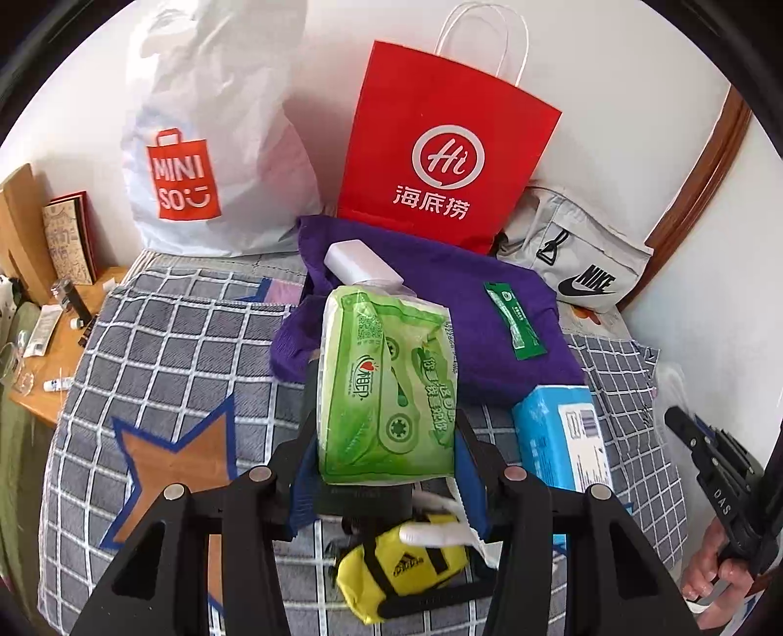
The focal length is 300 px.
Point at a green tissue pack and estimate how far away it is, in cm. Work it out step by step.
Location: (387, 372)
Edge pixels: (383, 483), (390, 295)
Size in pixels = √((390 - 383)² + (483 - 295)²) = 188 px
True size ≈ 6.8 cm
Distance from the camera = focal length × true size / size in pixels = 300 × 6.8 / 188 = 10.9 cm
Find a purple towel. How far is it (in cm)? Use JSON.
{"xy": [444, 274], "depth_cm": 39.9}
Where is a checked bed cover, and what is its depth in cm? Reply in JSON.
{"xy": [172, 345], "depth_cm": 24.7}
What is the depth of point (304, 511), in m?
0.075
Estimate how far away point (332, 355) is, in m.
0.102
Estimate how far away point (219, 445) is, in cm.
21.3
